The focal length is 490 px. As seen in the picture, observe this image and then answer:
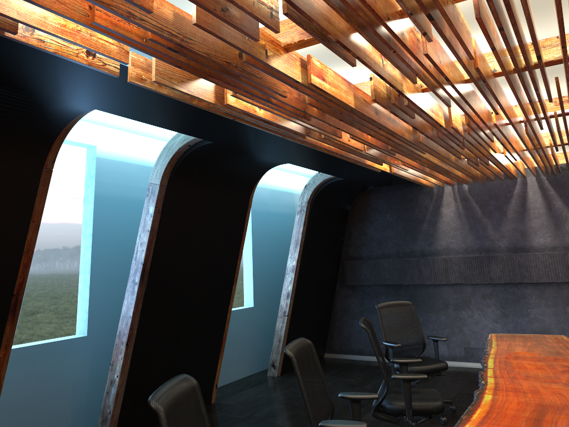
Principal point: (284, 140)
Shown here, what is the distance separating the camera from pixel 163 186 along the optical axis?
5344 mm

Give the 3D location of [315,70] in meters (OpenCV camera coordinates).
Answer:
(0.21, -0.47, 3.27)

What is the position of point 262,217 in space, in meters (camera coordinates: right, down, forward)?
(-0.41, 1.42, 9.00)

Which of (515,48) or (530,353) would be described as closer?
(515,48)

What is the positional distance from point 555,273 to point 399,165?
334 centimetres

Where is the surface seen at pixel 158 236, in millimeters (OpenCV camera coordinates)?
(-1382, 1045, 5327)

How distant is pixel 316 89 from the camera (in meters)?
3.39

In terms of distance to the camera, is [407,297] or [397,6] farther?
[407,297]

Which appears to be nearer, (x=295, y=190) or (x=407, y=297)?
(x=407, y=297)

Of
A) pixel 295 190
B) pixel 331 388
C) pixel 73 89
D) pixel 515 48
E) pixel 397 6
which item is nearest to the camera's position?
pixel 397 6

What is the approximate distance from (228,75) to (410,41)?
1098 mm

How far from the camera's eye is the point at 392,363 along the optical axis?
5.62m

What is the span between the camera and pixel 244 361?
7896 millimetres

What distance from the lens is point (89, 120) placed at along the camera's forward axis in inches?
236

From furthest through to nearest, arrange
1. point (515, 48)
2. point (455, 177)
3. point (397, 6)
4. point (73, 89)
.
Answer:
1. point (455, 177)
2. point (73, 89)
3. point (515, 48)
4. point (397, 6)

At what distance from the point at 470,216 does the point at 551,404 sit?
533 centimetres

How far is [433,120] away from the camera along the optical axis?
4.22m

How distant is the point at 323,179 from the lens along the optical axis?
7980 millimetres

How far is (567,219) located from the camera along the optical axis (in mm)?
7505

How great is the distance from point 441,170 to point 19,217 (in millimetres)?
5185

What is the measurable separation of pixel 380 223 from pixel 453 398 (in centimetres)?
335

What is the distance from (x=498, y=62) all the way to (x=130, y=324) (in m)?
4.38

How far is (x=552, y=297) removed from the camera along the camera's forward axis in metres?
7.42
